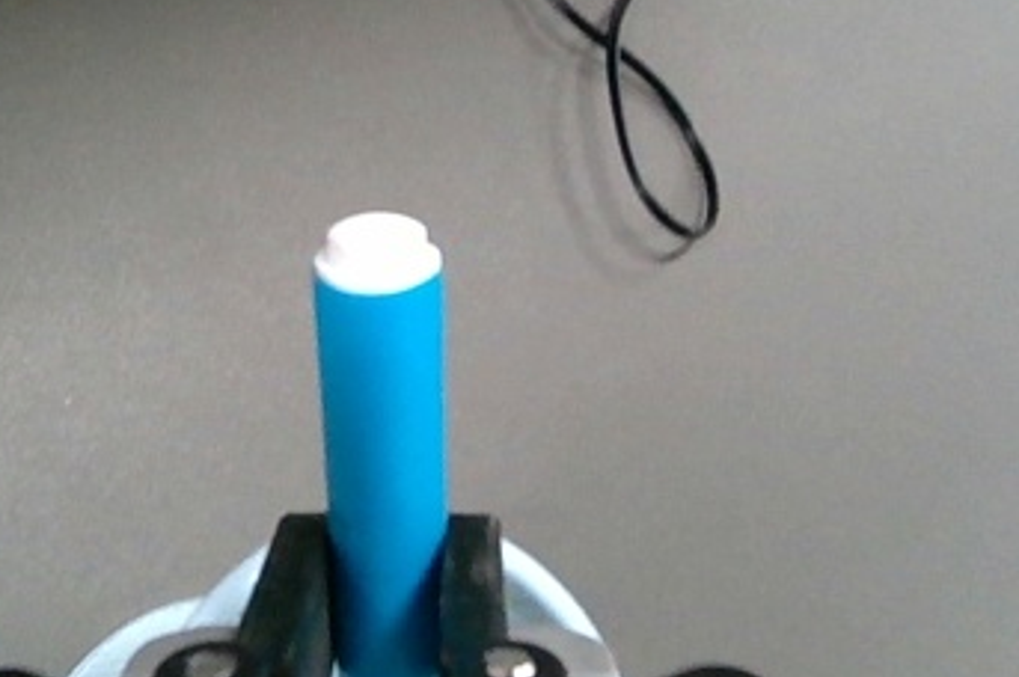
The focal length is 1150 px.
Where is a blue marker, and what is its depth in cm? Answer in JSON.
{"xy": [381, 265], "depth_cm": 13.0}
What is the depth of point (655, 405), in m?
0.346
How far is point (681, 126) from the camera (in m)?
0.398
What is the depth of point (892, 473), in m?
0.381
